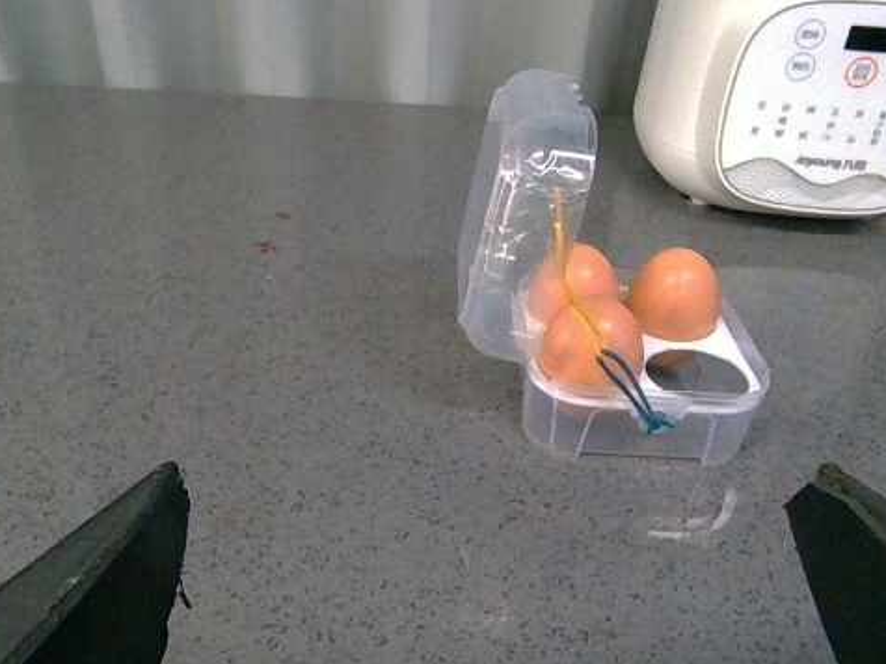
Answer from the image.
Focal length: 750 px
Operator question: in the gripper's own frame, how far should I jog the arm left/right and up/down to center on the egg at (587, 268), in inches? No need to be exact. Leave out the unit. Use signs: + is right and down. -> (2, 3)
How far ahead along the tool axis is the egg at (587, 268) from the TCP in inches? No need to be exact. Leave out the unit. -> 9
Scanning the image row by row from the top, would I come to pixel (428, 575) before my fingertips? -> no
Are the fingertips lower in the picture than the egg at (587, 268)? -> yes
